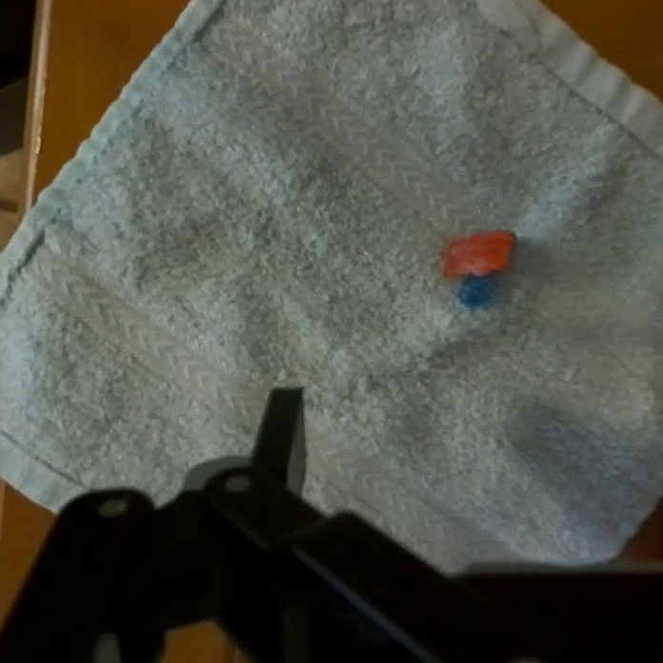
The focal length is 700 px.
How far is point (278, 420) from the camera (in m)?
0.138
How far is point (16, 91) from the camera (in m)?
1.062
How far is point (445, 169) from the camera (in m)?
0.231
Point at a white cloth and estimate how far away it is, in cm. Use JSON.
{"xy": [225, 214], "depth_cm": 22.1}
